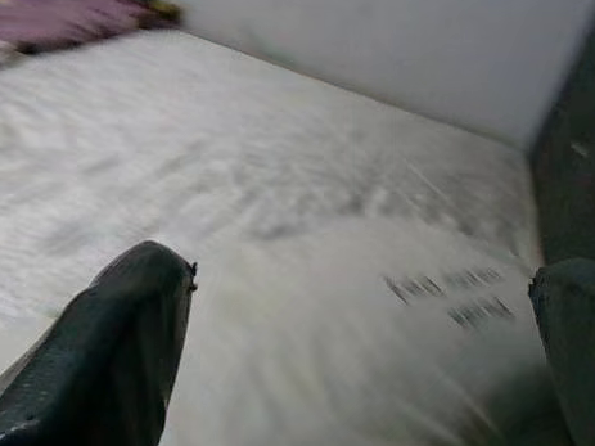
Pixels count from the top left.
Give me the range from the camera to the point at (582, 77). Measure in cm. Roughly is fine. In camera coordinates, the point at (582, 77) has a depth of 105 cm.
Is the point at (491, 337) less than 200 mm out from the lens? no
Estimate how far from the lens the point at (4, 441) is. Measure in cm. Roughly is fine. The point at (4, 441) has a depth from the camera of 5 cm.
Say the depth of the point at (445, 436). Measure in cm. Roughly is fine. Relative to the camera, the point at (445, 436) sits at a depth of 37 cm.
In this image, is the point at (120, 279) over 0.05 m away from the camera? yes
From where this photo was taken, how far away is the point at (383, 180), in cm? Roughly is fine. Looking through the camera, the point at (383, 180) is about 101 cm away.
